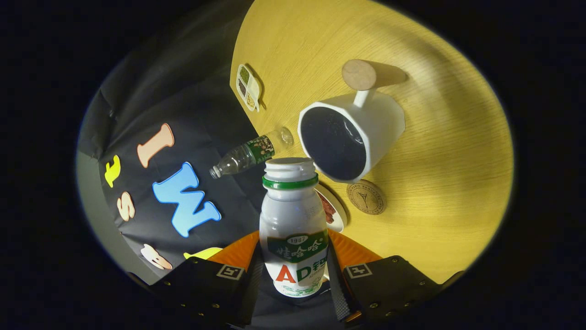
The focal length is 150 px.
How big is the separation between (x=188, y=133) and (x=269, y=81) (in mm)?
585

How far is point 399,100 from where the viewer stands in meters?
0.136

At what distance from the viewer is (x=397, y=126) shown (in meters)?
0.134

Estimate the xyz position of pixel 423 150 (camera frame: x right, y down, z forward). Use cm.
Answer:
(16.6, -3.1, 14.3)

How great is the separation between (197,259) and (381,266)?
11.6cm

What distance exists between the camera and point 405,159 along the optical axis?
6.85 inches

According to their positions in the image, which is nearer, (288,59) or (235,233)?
(288,59)

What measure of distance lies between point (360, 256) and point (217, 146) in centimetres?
73.4

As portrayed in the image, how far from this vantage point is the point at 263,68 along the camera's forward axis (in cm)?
28.0

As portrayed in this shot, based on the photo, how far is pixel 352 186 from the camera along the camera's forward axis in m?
0.297

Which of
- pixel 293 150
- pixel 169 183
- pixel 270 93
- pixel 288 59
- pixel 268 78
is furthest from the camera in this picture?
pixel 169 183

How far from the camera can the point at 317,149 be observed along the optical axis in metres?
0.157

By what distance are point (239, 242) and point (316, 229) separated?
6.7 centimetres

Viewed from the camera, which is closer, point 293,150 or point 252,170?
point 293,150

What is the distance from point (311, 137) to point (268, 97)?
281 millimetres

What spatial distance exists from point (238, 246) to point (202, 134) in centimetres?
73.6

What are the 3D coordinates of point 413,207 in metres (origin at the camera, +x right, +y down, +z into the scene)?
(0.203, 0.074, 0.197)

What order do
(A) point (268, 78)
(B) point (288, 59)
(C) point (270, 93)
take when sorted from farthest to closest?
(C) point (270, 93)
(A) point (268, 78)
(B) point (288, 59)

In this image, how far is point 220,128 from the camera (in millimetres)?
658

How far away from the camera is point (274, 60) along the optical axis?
0.237 metres

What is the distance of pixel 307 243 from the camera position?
9.6cm

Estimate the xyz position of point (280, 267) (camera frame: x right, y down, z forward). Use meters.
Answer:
(-0.014, 0.091, 0.099)

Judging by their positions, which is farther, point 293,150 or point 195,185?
point 195,185
